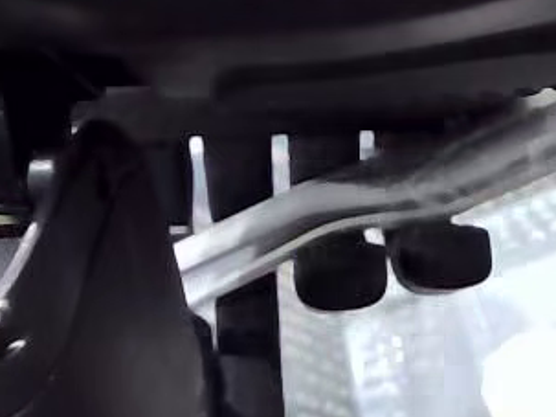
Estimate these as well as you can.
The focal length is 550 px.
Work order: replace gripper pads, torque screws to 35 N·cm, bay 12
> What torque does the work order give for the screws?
35 N·cm
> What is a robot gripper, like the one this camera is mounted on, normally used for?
It is used for grasping and holding objects.
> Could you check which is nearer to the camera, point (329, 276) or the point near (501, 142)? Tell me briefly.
Closer: the point near (501, 142)
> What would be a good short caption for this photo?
A shiny silvery strip runs diagonally past dark parts in a blurry close-up.
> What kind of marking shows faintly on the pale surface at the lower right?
Rows of small grid-like marks
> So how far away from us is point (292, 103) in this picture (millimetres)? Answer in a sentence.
Point (292, 103) sits about 67 millimetres away.
